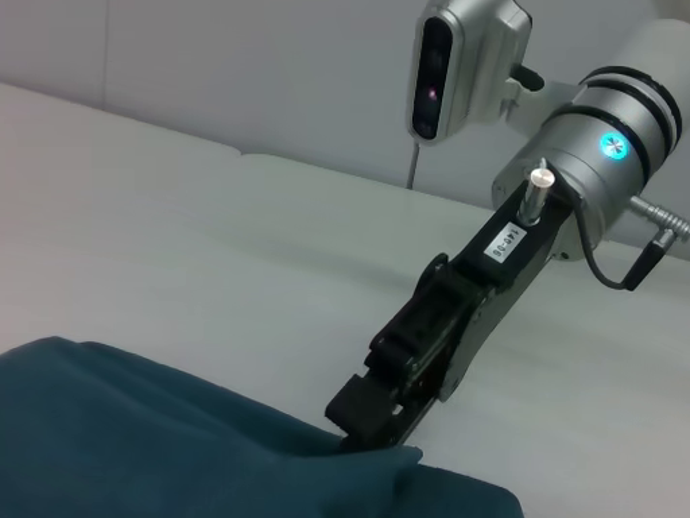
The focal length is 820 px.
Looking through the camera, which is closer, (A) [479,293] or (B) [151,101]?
(A) [479,293]

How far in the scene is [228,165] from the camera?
84.4cm

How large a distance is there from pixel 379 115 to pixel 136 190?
0.911 ft

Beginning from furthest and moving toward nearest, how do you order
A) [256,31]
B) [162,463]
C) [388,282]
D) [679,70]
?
[256,31] → [388,282] → [679,70] → [162,463]

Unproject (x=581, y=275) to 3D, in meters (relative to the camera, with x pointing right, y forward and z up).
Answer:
(0.198, 0.690, -0.014)

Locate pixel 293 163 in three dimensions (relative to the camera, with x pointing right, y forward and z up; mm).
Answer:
(-56, 890, 103)

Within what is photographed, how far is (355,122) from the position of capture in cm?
87.5

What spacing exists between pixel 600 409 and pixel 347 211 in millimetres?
344

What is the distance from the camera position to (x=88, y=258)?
562 mm

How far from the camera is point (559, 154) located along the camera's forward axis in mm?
427

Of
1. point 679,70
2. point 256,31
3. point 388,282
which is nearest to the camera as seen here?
point 679,70

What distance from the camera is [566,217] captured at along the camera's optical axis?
1.353 feet

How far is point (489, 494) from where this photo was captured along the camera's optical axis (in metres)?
0.38

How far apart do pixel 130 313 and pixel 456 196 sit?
45.3cm

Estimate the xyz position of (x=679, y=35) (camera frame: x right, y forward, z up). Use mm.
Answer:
(187, 464, 125)

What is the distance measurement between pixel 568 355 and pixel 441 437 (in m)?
0.16

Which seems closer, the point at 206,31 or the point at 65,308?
the point at 65,308

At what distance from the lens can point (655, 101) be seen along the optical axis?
444mm

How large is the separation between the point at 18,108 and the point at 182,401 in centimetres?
62.6

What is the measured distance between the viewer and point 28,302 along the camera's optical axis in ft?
1.59

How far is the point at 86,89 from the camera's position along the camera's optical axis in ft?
3.20

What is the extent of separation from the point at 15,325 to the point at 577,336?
36.2 cm

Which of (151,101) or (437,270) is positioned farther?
(151,101)
